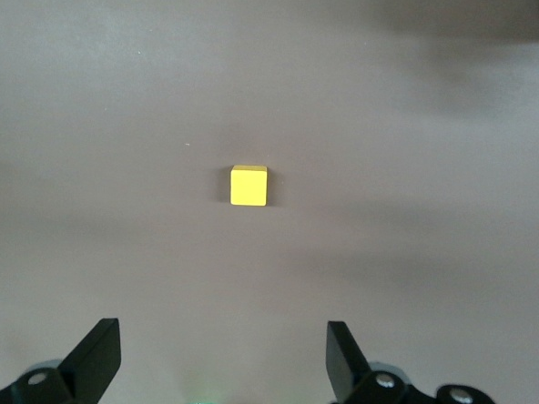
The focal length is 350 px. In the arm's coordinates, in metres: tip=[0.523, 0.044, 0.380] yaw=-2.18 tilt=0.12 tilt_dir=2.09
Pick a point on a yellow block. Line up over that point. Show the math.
Yellow block: at (249, 177)
Going straight down, the gripper lands at: (252, 189)
Error right in the image ≈ -0.005 m
Error up in the image ≈ 0.017 m
Image right, in the arm's axes = (cos(yaw), sin(yaw)) = (cos(-2.18), sin(-2.18)) = (-0.572, -0.820)
Image up, in the arm's axes = (-sin(yaw), cos(yaw)) = (0.820, -0.572)
Move = error right * image right + error up * image up = -0.005 * (-0.572, -0.820) + 0.017 * (0.820, -0.572) = (0.017, -0.006) m
Goal = tip + move = (0.523, 0.044) + (0.017, -0.006) = (0.540, 0.038) m
Length of the move = sqrt(0.017^2 + (-0.006)^2) = 0.018 m
Lined up already (within 0.02 m)? 0.018 < 0.02, so yes
